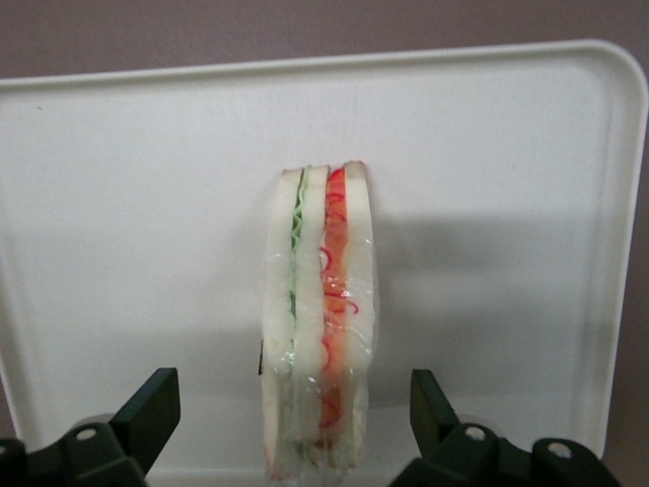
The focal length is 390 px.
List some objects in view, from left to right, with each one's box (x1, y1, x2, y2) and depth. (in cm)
1. white plastic tray: [0, 42, 647, 486]; 23.3 cm
2. wrapped sandwich: [262, 161, 377, 486]; 16.2 cm

